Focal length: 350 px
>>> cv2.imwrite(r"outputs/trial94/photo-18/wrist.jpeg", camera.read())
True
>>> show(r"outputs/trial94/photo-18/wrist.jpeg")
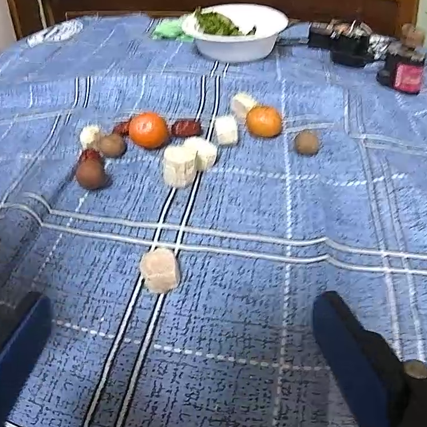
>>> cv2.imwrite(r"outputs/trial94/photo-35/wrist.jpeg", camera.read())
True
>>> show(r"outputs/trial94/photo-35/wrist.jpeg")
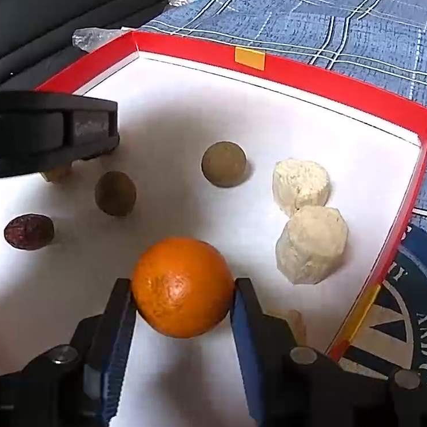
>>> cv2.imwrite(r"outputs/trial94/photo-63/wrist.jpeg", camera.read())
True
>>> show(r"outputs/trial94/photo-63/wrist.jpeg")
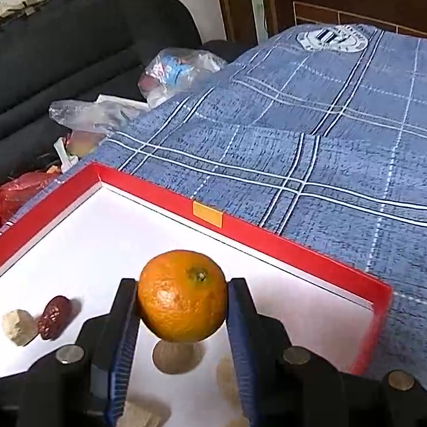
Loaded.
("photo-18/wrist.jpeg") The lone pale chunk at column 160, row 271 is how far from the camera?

7.5 inches

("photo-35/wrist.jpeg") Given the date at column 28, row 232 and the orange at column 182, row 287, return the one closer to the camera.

The orange

